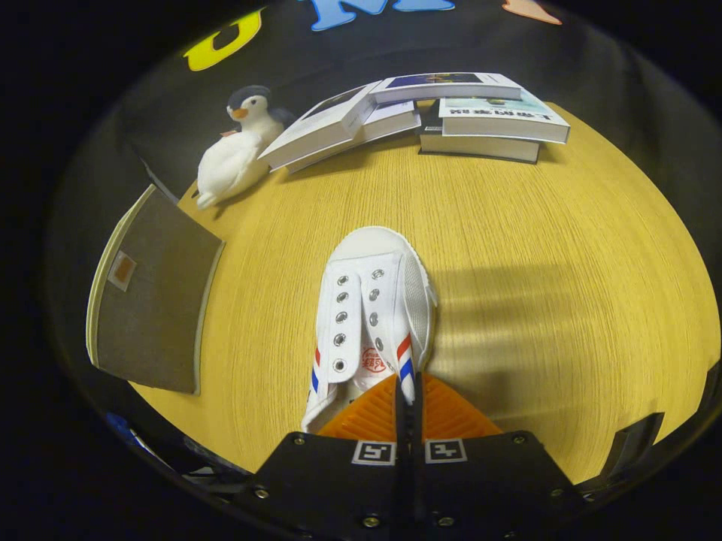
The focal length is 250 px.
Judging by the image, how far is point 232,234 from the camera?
37.5 centimetres

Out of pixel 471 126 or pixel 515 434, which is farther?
pixel 471 126

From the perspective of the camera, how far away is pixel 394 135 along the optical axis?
347 mm

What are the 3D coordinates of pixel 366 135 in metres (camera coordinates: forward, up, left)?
(0.312, 0.226, 0.002)

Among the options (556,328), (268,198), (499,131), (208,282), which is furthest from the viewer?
(268,198)

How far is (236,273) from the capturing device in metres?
0.320

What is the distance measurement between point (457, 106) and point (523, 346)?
0.340m

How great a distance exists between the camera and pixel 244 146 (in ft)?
1.181

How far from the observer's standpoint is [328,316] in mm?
168

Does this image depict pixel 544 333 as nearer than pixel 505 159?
Yes

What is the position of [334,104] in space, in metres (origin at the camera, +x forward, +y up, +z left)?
(0.346, 0.341, 0.068)

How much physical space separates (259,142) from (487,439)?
1.734 feet

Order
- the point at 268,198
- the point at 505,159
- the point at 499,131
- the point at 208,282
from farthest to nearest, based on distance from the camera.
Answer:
the point at 268,198 → the point at 208,282 → the point at 505,159 → the point at 499,131

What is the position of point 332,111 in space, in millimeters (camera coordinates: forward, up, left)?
(308, 282, 61)

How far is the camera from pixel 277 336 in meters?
0.245

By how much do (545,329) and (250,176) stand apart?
0.497 m

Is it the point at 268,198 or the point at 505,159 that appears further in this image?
the point at 268,198

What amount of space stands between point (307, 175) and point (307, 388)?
0.341 meters

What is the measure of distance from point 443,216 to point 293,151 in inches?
9.42

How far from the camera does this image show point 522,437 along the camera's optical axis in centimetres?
5.4

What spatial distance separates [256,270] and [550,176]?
1.297ft

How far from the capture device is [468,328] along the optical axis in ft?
0.596

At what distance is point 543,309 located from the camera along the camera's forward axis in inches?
6.38
